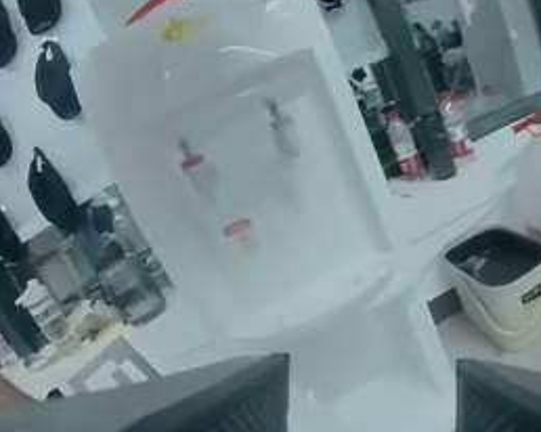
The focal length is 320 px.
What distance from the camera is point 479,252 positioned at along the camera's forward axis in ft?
2.360

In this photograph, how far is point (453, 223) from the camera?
2.392 ft

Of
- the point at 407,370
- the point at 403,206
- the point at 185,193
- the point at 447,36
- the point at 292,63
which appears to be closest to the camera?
the point at 292,63

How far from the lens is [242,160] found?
0.402 meters

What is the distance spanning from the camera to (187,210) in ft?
1.332

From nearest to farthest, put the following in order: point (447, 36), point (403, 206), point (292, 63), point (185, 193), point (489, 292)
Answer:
point (292, 63)
point (185, 193)
point (489, 292)
point (403, 206)
point (447, 36)

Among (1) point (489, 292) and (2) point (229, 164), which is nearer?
(2) point (229, 164)

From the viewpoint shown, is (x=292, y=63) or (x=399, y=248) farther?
(x=399, y=248)

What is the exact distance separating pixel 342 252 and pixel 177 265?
0.713 ft

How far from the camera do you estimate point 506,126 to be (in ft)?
3.044

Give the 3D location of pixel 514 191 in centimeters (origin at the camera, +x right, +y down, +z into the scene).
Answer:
(67.4, -6.9, 71.0)

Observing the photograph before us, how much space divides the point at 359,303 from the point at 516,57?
1.338 meters

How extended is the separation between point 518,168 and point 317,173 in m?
0.560

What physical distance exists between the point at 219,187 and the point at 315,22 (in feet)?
0.768

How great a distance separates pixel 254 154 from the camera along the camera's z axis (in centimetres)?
40.0

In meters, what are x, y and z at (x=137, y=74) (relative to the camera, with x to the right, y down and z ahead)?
(-0.157, -0.156, 0.354)

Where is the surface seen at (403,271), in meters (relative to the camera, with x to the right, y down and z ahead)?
(0.182, 0.080, 0.413)

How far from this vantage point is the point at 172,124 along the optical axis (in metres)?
0.372

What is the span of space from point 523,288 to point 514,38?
3.738ft

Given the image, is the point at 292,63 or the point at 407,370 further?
the point at 407,370

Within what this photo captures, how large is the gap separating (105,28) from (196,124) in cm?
25.7

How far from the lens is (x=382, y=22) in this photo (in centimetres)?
86.7

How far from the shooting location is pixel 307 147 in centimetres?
39.7
